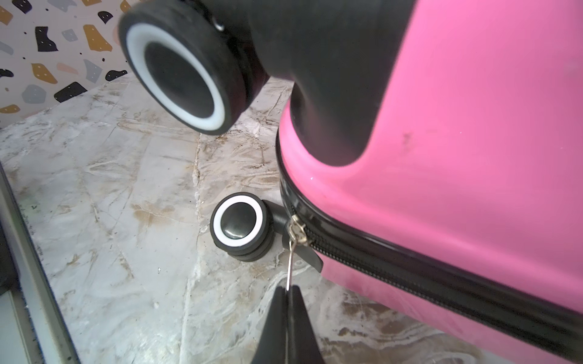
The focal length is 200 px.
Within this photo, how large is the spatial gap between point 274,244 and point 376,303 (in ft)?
0.361

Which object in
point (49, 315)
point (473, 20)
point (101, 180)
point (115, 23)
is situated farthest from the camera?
point (115, 23)

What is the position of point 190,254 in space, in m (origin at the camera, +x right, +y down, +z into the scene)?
(-0.105, 0.074, 0.221)

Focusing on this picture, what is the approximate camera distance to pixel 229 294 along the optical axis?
0.197 m

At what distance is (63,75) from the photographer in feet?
1.469

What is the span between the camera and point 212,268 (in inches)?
8.34

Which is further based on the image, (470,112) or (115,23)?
(115,23)

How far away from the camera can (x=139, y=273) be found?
0.212 metres

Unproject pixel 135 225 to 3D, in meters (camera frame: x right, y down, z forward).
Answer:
(-0.181, 0.050, 0.243)

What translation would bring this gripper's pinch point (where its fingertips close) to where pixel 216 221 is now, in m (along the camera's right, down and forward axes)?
(-0.068, -0.015, 0.097)

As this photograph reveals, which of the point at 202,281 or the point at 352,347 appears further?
the point at 202,281

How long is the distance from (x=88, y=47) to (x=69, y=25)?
0.041 metres

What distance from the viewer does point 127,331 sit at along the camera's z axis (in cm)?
18.3

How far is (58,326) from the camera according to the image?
0.188 m

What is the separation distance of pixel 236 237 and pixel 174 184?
0.147 m

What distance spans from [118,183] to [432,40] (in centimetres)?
35.5

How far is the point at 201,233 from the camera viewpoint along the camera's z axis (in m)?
0.235

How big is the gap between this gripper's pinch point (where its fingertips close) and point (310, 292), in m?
0.114

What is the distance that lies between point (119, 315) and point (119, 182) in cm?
16.6

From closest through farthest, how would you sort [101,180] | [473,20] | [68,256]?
1. [473,20]
2. [68,256]
3. [101,180]

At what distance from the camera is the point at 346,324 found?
180 mm

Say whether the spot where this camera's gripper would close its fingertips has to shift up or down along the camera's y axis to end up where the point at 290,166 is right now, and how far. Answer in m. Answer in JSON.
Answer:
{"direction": "up", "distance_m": 0.057}

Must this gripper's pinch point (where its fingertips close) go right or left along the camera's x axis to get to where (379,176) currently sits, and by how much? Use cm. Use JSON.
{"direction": "right", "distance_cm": 2.8}

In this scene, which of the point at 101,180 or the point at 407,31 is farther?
the point at 101,180

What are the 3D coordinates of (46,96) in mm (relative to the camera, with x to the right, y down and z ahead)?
(-525, -172, 442)

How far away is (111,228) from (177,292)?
12.0 centimetres

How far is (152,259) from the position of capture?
21.9 cm
